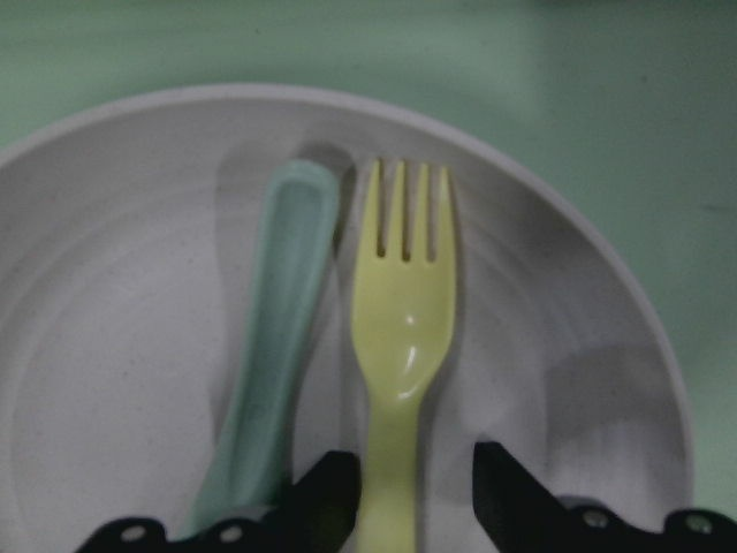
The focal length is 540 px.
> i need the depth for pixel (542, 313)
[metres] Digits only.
0.13
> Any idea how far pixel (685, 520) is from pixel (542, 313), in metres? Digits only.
0.05
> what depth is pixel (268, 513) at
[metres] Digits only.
0.11
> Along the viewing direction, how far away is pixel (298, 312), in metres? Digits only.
0.13
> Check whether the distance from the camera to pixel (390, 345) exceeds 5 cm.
yep
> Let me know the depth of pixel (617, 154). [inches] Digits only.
5
